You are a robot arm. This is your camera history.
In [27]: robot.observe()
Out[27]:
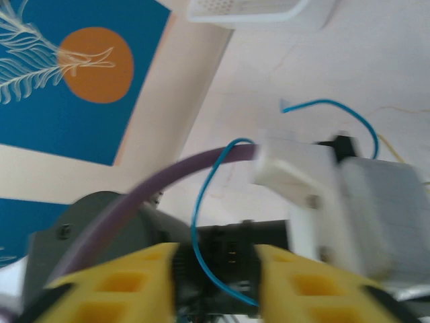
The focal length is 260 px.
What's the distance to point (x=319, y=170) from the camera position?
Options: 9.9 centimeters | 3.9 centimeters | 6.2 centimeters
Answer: 9.9 centimeters
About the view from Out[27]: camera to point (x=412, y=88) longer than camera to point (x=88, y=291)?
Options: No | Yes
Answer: Yes
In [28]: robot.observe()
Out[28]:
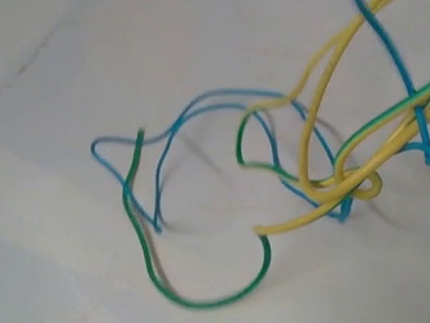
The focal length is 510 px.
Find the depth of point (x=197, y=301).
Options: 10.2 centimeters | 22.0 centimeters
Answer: 22.0 centimeters
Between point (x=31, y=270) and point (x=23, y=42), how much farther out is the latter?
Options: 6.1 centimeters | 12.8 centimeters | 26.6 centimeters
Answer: 12.8 centimeters
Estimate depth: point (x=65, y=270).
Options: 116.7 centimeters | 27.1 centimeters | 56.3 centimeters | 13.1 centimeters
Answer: 27.1 centimeters
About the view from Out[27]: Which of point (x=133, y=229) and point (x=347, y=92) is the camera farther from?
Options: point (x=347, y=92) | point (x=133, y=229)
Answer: point (x=347, y=92)
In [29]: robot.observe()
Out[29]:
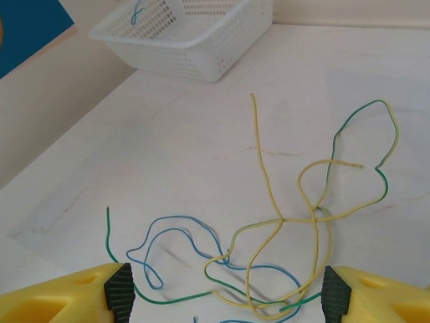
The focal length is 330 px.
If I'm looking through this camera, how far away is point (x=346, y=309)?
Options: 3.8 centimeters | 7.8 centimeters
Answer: 7.8 centimeters
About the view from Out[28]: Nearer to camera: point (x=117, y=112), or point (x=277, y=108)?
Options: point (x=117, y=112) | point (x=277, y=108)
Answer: point (x=277, y=108)
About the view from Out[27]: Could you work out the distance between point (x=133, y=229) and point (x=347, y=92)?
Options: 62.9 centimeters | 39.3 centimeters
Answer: 39.3 centimeters
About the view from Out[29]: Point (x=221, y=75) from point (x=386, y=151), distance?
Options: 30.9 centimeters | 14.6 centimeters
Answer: 30.9 centimeters
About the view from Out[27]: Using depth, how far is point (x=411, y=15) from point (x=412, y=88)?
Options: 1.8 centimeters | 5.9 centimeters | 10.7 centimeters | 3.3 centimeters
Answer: 10.7 centimeters
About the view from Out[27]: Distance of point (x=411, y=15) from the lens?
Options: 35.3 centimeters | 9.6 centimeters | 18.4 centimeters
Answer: 35.3 centimeters
